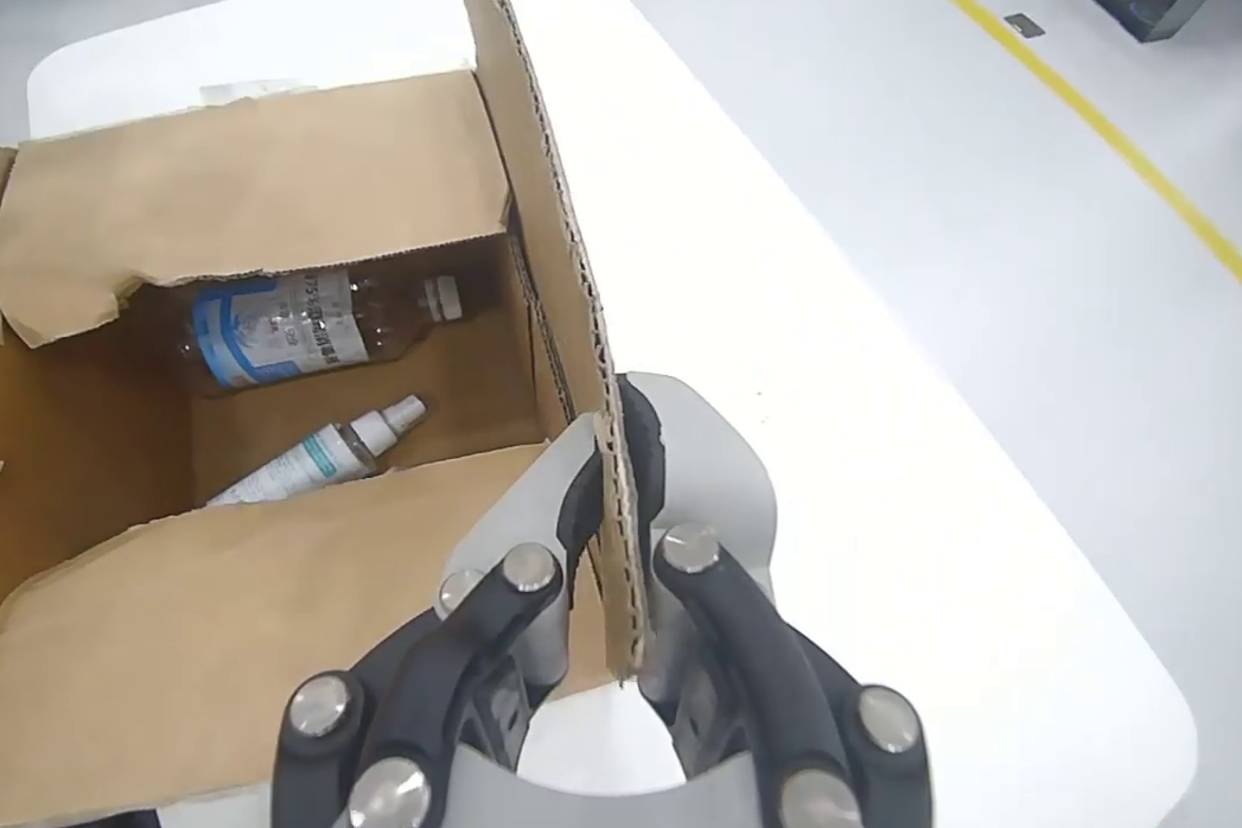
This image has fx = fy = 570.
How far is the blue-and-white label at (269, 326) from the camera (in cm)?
31.7
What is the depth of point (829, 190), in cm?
137.7
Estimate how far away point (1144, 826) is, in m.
0.330
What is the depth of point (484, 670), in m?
0.073
